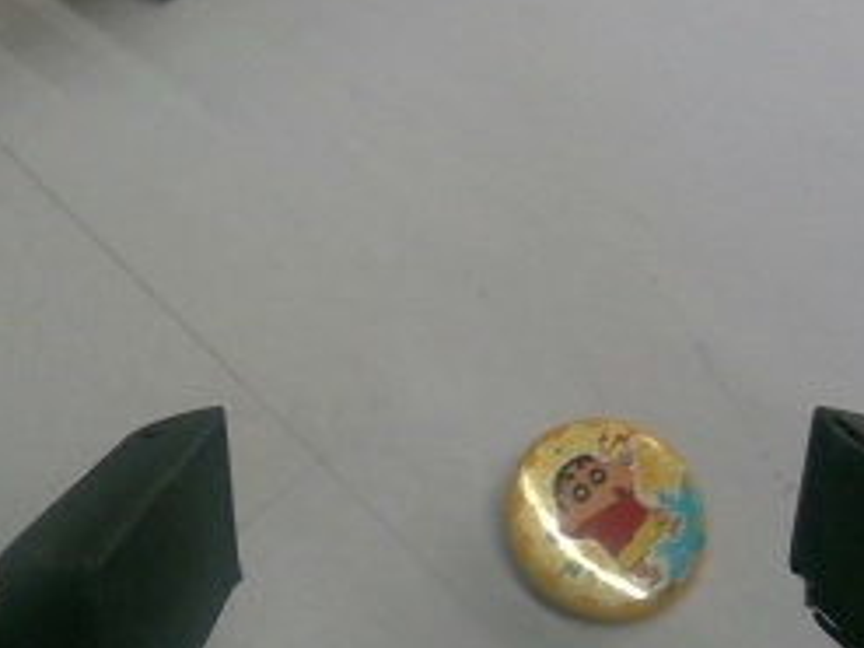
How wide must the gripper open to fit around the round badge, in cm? 4.3
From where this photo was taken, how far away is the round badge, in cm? 16.4
